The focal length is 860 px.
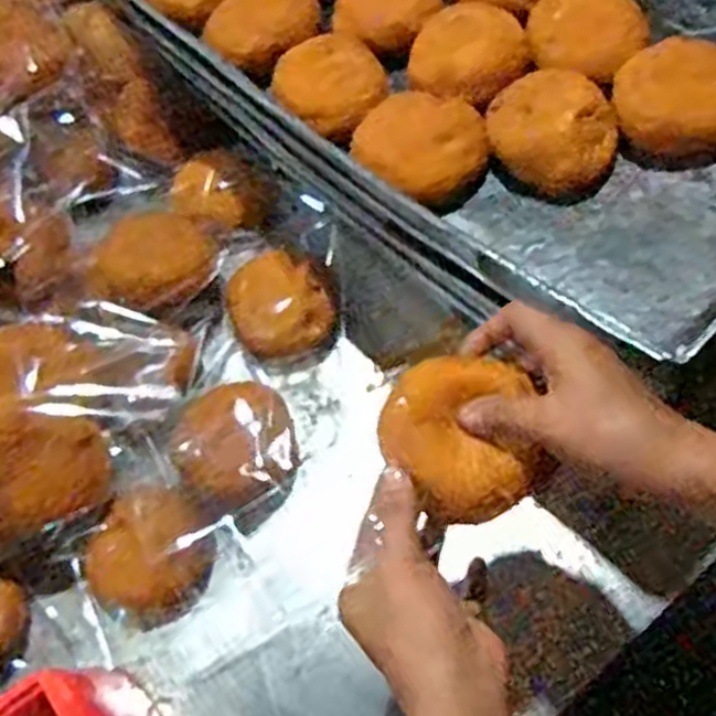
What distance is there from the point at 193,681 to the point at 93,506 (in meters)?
0.15

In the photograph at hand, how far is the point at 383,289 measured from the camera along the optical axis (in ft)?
2.54

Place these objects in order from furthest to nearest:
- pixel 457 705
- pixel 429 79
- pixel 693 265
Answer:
pixel 429 79 > pixel 693 265 > pixel 457 705

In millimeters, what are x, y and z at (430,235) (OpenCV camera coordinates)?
(53, -86, 589)

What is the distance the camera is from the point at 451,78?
640 mm

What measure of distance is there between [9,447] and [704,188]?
0.53 meters

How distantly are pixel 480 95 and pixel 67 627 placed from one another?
50.7 centimetres

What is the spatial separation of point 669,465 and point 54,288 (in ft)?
1.64

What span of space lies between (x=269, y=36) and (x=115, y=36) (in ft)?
0.56

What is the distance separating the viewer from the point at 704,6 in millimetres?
674

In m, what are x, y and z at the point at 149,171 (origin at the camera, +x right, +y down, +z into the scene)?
(-0.190, -0.175, 0.811)

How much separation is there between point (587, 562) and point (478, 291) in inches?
8.61

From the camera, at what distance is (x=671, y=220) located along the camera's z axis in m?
0.59

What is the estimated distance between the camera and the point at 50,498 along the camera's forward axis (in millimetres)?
652

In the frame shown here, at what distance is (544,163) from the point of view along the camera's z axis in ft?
1.96

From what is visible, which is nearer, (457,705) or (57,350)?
(457,705)

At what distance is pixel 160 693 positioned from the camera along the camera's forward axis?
634 mm

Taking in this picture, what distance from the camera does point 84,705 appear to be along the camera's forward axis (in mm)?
561

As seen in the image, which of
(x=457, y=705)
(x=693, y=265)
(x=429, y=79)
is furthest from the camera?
(x=429, y=79)

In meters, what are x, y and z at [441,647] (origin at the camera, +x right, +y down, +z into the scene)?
(0.042, 0.137, 0.410)

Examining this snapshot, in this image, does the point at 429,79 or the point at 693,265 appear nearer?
the point at 693,265

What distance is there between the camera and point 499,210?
24.56 inches
